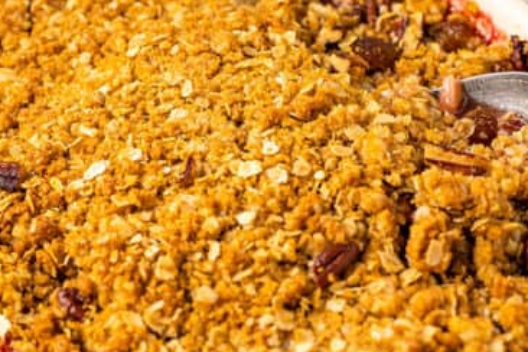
the pecan piece @ [455, 160] z-depth: 22.8 inches
estimated width of the pecan piece @ [455, 160]: 0.3 inches
the pecan piece @ [455, 160] measured length: 0.8 inches
